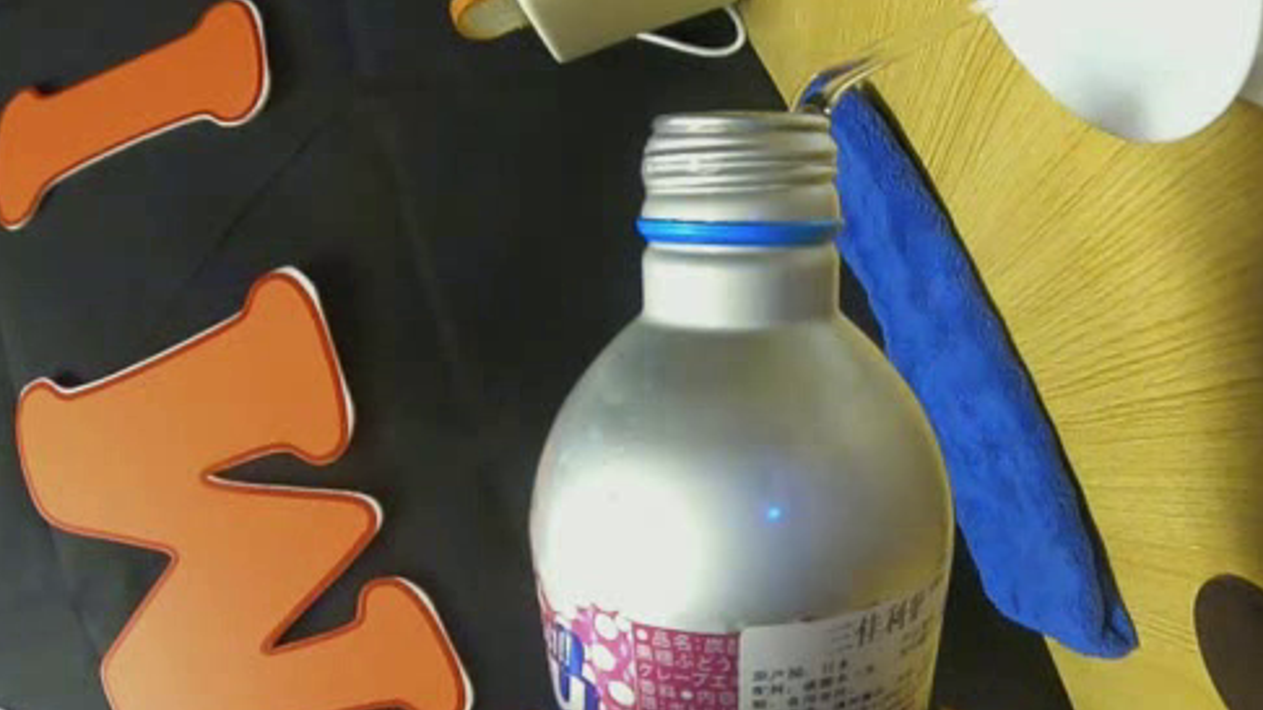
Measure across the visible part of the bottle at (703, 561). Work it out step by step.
Actual span: about 5.3 cm
Edges: (534, 561), (949, 561)
Span in pixels = 949 - 534 = 415 px
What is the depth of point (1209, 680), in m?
0.302
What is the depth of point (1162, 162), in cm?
21.1
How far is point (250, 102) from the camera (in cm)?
51.9
